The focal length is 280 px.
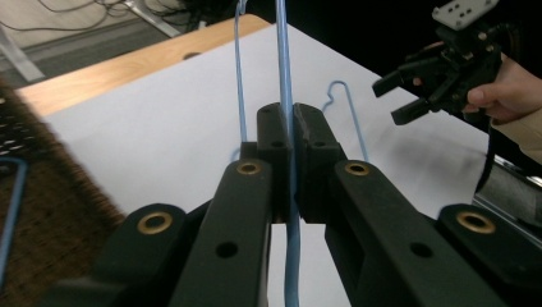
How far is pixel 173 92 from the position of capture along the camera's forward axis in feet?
1.401

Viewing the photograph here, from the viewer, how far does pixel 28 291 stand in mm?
231

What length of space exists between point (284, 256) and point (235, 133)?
0.599ft

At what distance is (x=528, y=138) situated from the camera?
34.2 cm

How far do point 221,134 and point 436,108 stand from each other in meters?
0.271

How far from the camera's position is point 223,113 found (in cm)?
41.7

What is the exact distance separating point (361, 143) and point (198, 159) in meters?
0.245

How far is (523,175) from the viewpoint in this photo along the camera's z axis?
1.335 metres

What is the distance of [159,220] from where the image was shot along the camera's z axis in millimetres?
65

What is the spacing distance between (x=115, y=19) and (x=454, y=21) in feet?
6.583

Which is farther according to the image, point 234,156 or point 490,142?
point 490,142

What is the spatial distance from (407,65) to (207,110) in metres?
0.288

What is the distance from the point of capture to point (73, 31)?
1.592 meters

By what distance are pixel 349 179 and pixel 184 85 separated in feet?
1.371

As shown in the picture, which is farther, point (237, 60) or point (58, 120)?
point (237, 60)

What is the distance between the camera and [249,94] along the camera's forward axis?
1.508ft

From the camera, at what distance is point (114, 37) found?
5.332ft

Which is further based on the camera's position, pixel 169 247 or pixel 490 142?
pixel 490 142

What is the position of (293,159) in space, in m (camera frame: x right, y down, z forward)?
(0.009, 0.002, 0.100)

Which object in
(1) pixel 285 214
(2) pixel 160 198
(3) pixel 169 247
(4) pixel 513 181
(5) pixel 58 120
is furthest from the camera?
(4) pixel 513 181

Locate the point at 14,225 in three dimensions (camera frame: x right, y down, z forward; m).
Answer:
(-0.242, 0.069, 0.261)

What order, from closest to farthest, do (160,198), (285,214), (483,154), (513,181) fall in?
(285,214), (160,198), (483,154), (513,181)

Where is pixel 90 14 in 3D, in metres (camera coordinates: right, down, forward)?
(-1.137, -0.875, 1.737)
